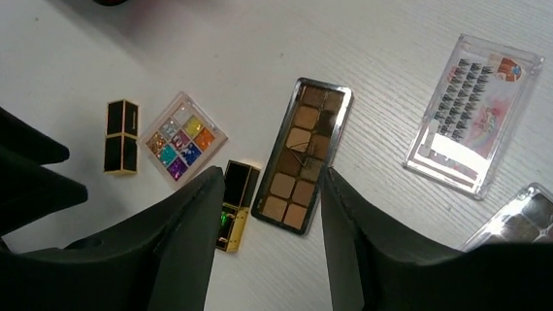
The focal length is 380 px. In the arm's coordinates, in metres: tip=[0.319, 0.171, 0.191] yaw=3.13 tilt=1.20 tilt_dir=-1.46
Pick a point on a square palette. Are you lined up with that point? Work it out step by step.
Square palette: pixel (182, 140)
Going straight down, the gripper lands at: (345, 214)
Gap right in the picture ≈ -0.156 m
Gap up in the picture ≈ 0.075 m
Picture right, in the arm's axes = (cos(yaw), sin(yaw)) = (cos(3.13), sin(3.13)) = (-1.000, 0.012)
Picture up, in the arm's axes = (-sin(yaw), cos(yaw)) = (-0.012, -1.000)
Move = gap right · picture right + gap up · picture up = -0.156 · (-1.000, 0.012) + 0.075 · (-0.012, -1.000) = (0.155, -0.077) m
New position = tip + move = (0.319, 0.171) + (0.155, -0.077) = (0.474, 0.094) m
Length of the move = √(0.155² + (-0.077)²) = 0.173 m
Lined up (within 0.02 m)? 0.173 ≥ 0.02, so no
